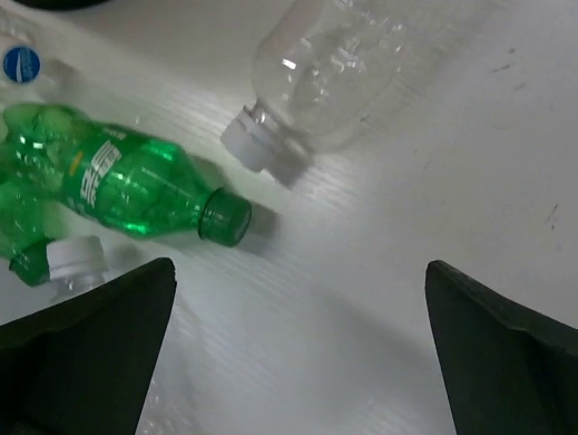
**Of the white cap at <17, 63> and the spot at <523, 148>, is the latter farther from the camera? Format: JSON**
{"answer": false}

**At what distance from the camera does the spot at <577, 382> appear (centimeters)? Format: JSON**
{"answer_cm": 6.0}

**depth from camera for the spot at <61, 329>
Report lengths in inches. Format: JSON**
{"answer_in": 3.5}

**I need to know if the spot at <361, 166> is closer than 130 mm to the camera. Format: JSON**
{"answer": false}

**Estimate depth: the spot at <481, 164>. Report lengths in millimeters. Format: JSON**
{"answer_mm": 235}

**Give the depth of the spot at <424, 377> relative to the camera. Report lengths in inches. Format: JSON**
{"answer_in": 9.3}

